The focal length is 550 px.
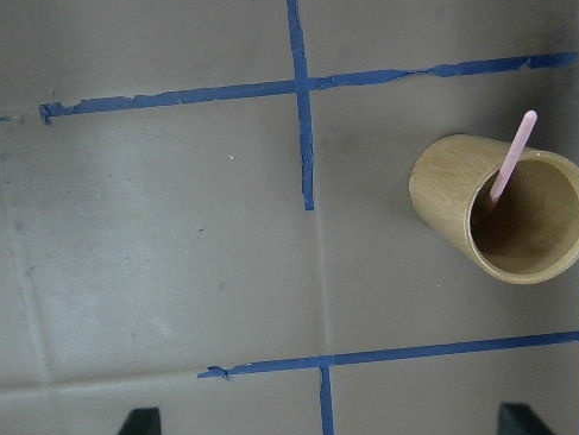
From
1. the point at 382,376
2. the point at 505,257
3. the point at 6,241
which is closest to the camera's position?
the point at 505,257

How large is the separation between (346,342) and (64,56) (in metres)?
0.33

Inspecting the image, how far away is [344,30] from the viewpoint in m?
0.42

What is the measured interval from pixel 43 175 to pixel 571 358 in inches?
19.04

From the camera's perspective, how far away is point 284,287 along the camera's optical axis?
47.2 centimetres

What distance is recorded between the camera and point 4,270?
0.46m

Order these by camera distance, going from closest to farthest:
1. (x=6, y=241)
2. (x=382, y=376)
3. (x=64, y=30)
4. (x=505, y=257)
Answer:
(x=505, y=257) < (x=64, y=30) < (x=6, y=241) < (x=382, y=376)

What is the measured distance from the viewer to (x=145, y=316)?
47.6 centimetres

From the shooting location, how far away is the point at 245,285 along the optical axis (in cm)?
47.1

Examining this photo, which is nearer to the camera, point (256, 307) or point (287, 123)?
point (287, 123)

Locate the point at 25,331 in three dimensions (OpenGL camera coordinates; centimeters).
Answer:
(-22.9, -9.9, -47.7)

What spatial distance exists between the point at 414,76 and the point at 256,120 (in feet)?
0.43

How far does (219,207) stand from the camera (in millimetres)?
455

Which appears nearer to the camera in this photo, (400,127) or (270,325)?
(400,127)

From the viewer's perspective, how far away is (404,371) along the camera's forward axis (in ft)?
1.62

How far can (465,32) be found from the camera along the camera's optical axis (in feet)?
1.40

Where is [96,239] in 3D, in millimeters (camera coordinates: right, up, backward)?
(-161, -18, -459)

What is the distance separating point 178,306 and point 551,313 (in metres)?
0.33

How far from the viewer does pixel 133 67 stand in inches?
16.82

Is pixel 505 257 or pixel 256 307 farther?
pixel 256 307

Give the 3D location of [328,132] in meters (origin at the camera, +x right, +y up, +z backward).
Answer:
(0.032, 0.069, -0.442)

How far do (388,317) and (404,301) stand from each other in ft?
0.07

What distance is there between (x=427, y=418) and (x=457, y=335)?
86 mm
